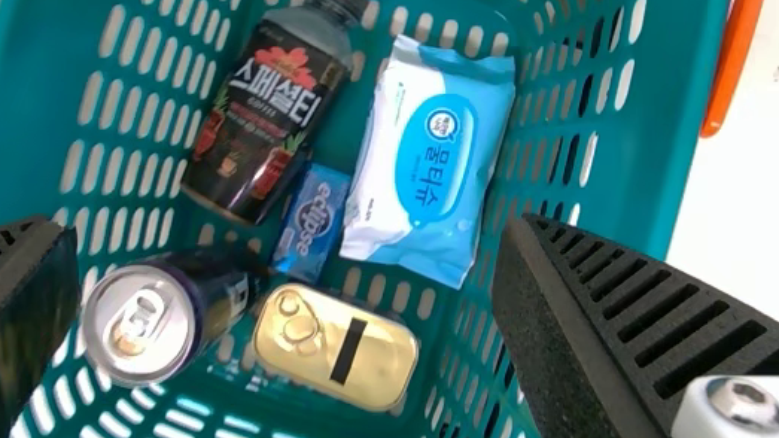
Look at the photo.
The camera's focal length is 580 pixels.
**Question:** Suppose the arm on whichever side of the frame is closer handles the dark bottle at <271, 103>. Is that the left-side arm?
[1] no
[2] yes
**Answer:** [2]

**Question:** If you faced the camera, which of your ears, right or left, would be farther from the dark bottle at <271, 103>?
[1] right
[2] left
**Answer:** [2]

